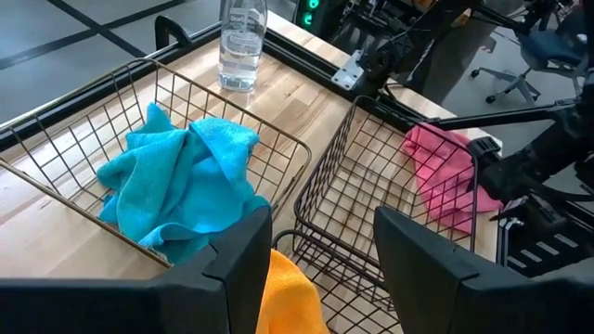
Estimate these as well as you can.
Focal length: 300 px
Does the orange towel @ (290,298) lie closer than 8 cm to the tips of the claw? No.
